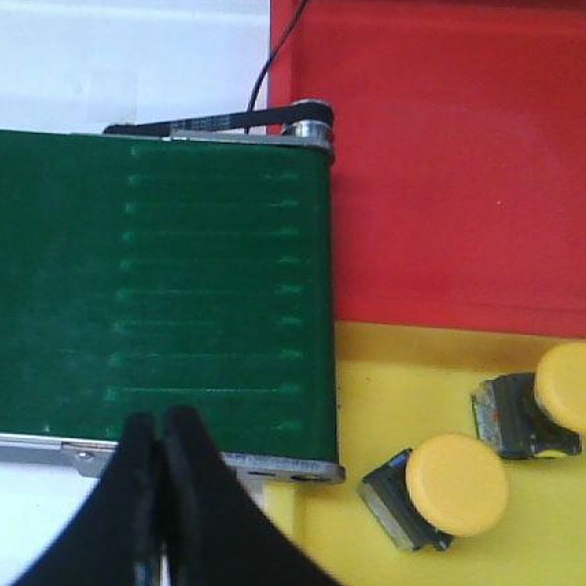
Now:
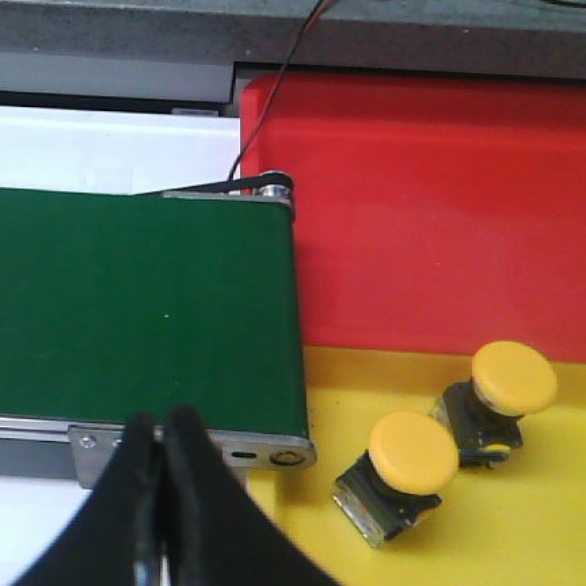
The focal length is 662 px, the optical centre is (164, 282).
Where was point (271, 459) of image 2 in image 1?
[293, 477]
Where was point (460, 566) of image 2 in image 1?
[492, 570]
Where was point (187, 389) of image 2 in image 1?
[198, 400]
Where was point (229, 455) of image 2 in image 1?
[245, 473]
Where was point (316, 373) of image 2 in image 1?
[346, 346]
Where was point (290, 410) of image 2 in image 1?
[318, 428]
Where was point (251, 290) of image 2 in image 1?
[276, 269]
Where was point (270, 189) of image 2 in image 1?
[304, 126]
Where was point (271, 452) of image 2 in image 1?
[294, 474]
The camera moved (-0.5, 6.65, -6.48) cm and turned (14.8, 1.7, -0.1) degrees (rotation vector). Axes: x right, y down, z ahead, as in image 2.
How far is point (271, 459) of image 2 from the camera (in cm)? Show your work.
In image 1: (293, 477)
Lens distortion: small
Corrected for the turn = (293, 477) rotated by (-14.8, -1.7, 0.1) degrees = (286, 682)
Disparity in y = 682 − 459 = 223 px
Pixels from centre = 682 − 282 = 400 px
Depth = (focal length × move down − pixels from centre × move ahead) ÷ disparity = (662 × 6.65 − 400 × (-6.48)) ÷ 223 = (4402.3 − (-2592)) ÷ 223 = 6994.3 ÷ 223 = 31.4 cm
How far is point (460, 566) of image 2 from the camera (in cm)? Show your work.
In image 1: (492, 570)
Lens distortion: small
Corrected for the turn = (492, 570) rotated by (-14.8, -1.7, 0.1) degrees = (519, 799)
Disparity in y = 799 − 566 = 233 px
Pixels from centre = 799 − 282 = 517 px
Depth = (focal length × move down − pixels from centre × move ahead) ÷ disparity = (662 × 6.65 − 517 × (-6.48)) ÷ 233 = (4402.3 − (-3350.16)) ÷ 233 = 7752.46 ÷ 233 = 33.3 cm
